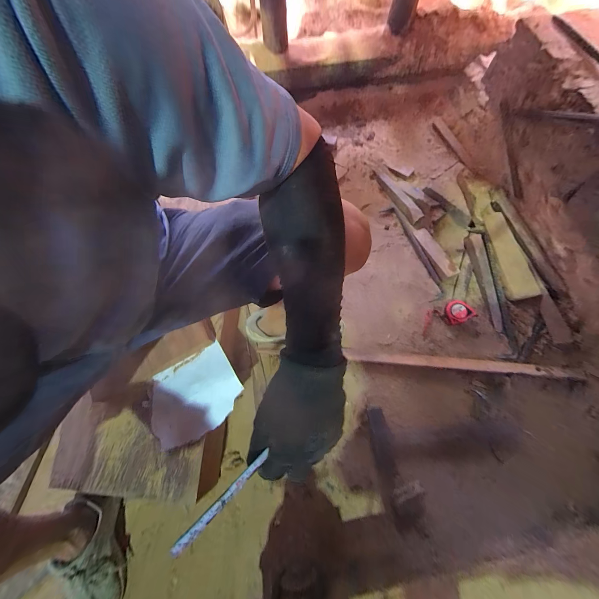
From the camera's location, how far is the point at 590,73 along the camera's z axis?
0.666 metres

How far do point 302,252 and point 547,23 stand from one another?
1.056m

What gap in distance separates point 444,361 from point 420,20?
114.6 centimetres

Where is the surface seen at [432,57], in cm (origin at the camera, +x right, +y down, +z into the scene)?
(50.5, -92.3, 102.7)

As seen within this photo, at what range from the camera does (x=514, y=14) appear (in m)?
1.041

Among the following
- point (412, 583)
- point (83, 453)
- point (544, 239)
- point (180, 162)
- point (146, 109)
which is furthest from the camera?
point (544, 239)

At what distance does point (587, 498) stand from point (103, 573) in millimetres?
1081

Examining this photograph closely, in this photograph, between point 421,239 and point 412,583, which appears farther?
point 421,239

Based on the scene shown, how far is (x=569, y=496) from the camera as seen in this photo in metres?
0.642

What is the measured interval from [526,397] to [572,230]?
47.6cm

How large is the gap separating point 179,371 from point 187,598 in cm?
46.8

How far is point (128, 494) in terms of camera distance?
508mm

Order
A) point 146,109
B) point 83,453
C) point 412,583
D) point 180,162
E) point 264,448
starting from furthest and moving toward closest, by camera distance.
point 83,453, point 412,583, point 264,448, point 180,162, point 146,109

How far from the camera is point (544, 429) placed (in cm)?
69.3

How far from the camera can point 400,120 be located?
42.83 inches

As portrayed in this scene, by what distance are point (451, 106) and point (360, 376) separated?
109.1cm

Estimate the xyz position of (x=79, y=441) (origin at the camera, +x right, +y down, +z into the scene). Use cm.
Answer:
(-44.5, 28.8, 54.6)

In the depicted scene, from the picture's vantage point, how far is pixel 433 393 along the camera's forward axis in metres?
0.735

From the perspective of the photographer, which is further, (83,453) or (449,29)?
(449,29)

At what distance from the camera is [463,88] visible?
1.002m

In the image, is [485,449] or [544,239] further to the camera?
[544,239]

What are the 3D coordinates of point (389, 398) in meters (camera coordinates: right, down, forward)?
(0.239, 0.263, 0.720)

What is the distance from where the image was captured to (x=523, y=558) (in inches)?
19.87
